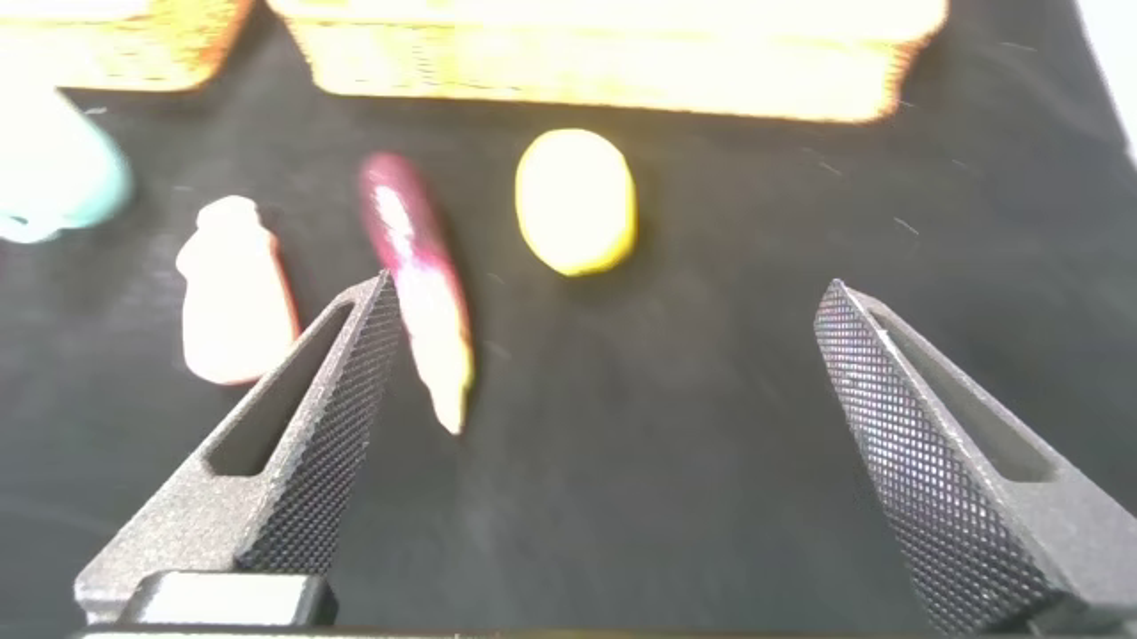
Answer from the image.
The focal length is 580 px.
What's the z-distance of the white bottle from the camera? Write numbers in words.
three hundred twenty millimetres

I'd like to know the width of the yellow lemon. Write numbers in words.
sixty-four millimetres

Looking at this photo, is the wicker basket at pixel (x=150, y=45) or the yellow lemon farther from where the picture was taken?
the wicker basket

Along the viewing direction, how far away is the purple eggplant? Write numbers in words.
three hundred twenty-four millimetres

